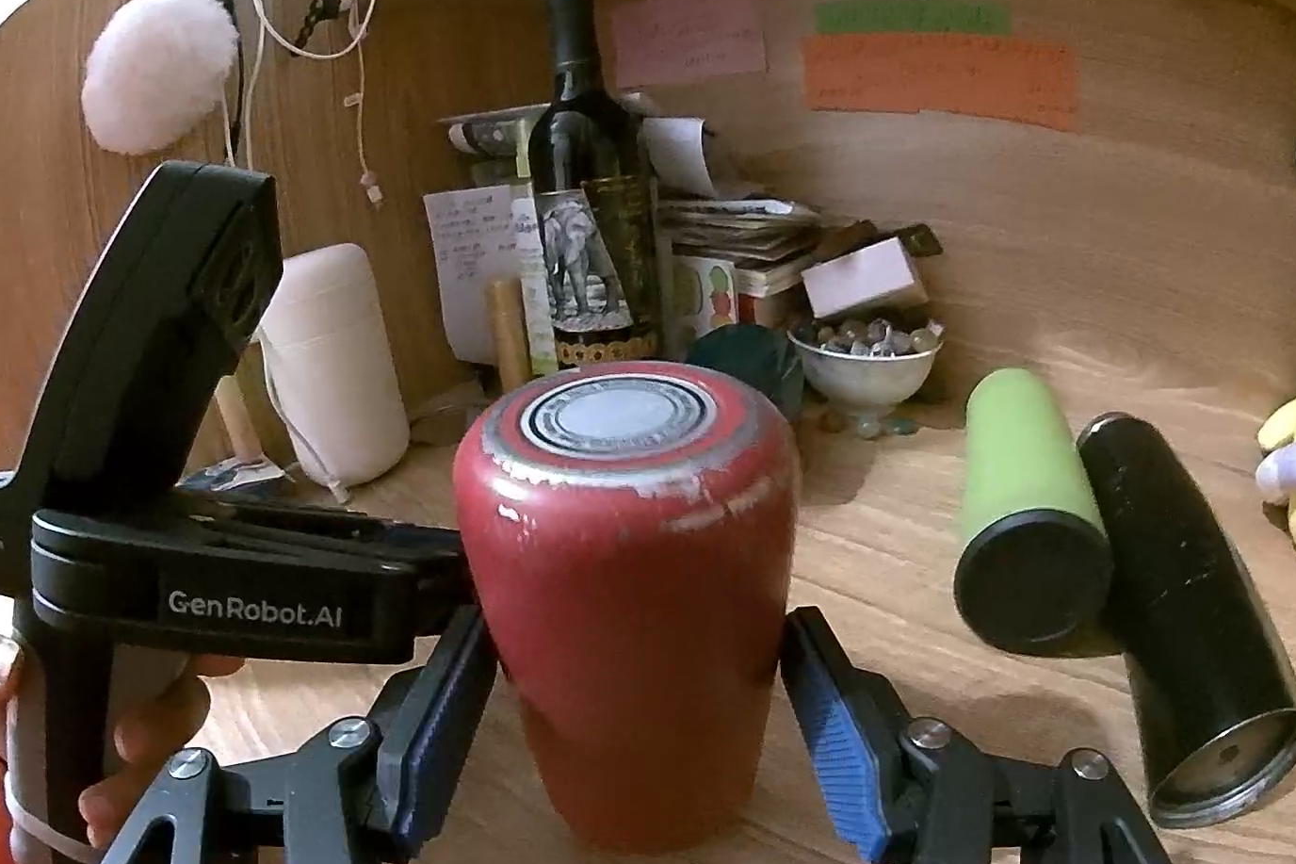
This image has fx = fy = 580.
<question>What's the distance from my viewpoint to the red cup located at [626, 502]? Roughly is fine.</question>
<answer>Approx. 3 inches</answer>
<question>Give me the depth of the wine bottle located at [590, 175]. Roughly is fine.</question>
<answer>Approx. 12 inches</answer>
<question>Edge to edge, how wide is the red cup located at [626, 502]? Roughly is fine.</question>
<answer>Approx. 2 inches</answer>
